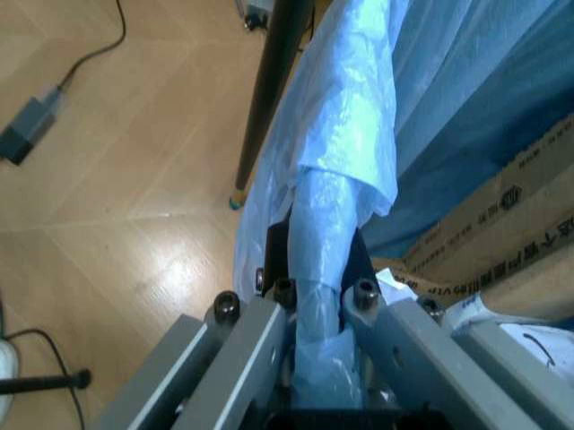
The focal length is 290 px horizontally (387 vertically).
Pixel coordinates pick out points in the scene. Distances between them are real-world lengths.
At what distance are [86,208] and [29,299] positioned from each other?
19.8cm

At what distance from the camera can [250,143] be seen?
0.57 m

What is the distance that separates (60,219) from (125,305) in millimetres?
230

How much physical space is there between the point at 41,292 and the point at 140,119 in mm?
399

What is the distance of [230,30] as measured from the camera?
905 mm

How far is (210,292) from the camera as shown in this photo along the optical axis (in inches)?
30.09

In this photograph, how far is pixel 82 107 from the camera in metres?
0.77

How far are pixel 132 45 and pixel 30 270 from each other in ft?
1.70

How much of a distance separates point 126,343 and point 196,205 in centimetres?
30.9

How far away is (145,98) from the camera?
813mm

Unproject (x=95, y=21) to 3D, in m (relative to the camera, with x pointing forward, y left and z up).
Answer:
(0.818, 0.543, 0.412)

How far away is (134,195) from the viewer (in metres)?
0.76

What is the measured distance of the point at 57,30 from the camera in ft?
2.60

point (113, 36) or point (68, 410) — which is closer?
point (68, 410)

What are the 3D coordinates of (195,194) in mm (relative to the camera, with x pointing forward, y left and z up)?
(800, 248, 42)

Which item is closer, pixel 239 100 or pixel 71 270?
pixel 71 270

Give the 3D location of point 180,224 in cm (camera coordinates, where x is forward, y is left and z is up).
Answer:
(77.8, 28.3, -1.9)

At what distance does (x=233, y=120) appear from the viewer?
2.818 feet

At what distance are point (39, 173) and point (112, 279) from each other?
27.6 centimetres

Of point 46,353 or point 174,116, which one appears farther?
point 174,116

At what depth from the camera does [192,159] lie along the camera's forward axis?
81.3 cm
